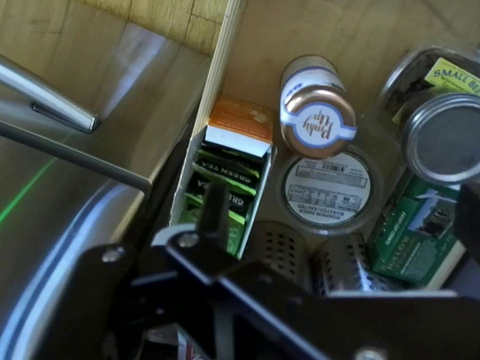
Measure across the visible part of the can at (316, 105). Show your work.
Actual span ≈ 6.1 cm
Edges: (280, 121), (347, 93)
Apparent span = √((347 − 280)² + (121 − 93)²) = 73 px
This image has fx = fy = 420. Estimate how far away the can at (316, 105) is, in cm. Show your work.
Depth = focal length × actual span / apparent span = 420 × 6.1 / 73 = 35.1 cm
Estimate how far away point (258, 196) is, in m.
0.412
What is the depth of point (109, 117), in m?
0.543
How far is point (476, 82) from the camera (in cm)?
41.3
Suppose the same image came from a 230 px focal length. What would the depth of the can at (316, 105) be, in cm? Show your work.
Depth = focal length × actual span / apparent span = 230 × 6.1 / 73 = 19.2 cm
